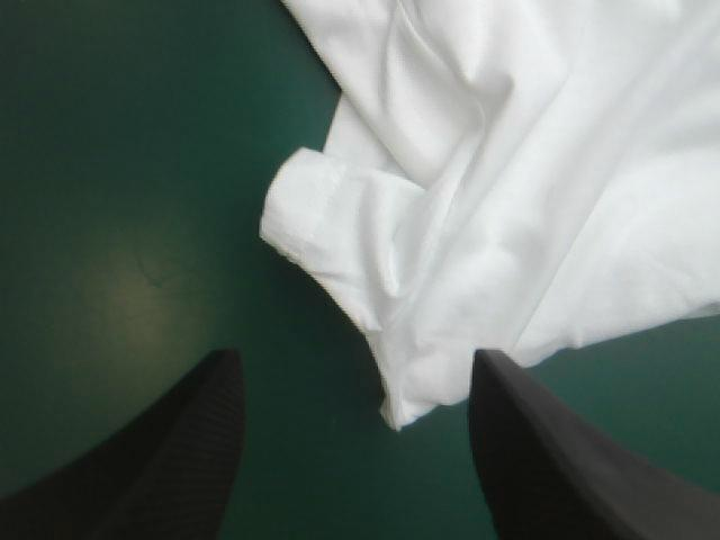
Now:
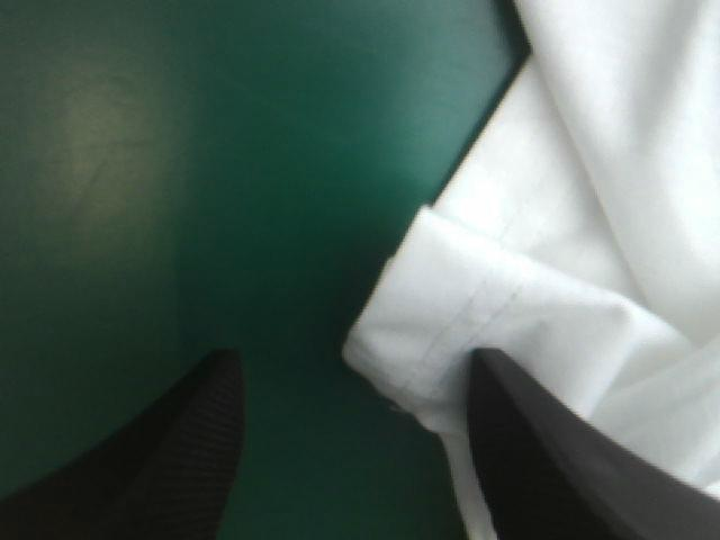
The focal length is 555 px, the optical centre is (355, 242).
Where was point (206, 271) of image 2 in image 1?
[219, 217]
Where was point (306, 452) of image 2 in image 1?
[285, 319]
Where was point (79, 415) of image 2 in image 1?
[157, 310]
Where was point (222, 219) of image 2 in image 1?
[225, 188]
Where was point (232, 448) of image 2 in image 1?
on the gripper
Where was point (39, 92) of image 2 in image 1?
[136, 139]
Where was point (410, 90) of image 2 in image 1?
[306, 109]
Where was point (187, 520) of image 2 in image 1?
on the gripper
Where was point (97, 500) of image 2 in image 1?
on the gripper
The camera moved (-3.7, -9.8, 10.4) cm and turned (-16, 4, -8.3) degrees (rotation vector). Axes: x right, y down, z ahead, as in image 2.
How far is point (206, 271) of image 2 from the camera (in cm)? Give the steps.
Match in image 1: (219, 217)
Lens distortion: small
With the camera's turn undone = (219, 217) rotated by (16, -4, 8.3) degrees = (185, 29)
Parallax in y = 29 - 271 = -242 px
Pixels from centre = 29 - 242 = -213 px
Depth = (focal length * move down - pixels from centre * move ahead) / parallax = (555 * (-9.8) - (-213) * 10.4) / (-242) = (-5439 - (-2215.2)) / (-242) = -3223.8 / (-242) = 13.3 cm
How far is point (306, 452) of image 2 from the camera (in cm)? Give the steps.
Match in image 1: (285, 319)
Lens distortion: small
With the camera's turn undone = (285, 319) rotated by (16, -4, 8.3) degrees = (246, 149)
Parallax in y = 149 - 452 = -303 px
Pixels from centre = 149 - 242 = -93 px
Depth = (focal length * move down - pixels from centre * move ahead) / parallax = (555 * (-9.8) - (-93) * 10.4) / (-303) = (-5439 - (-967.2)) / (-303) = -4471.8 / (-303) = 14.8 cm
